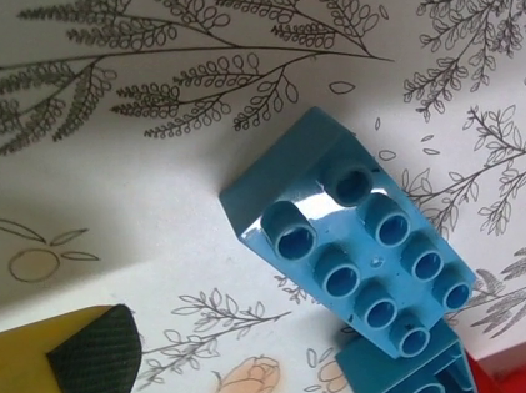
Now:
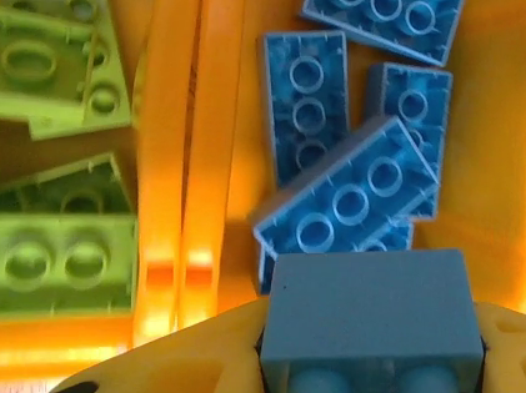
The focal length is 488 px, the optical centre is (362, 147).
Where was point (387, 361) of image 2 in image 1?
moved
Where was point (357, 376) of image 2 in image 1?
moved
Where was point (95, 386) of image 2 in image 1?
on the gripper
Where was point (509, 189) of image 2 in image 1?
out of view
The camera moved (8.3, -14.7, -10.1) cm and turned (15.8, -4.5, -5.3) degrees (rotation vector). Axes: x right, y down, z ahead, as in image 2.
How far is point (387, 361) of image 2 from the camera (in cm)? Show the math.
Match in image 1: it moved, so can't triangulate
Depth ~ 6.8 cm
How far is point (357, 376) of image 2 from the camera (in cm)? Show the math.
Match in image 1: it moved, so can't triangulate
Depth ~ 6.9 cm
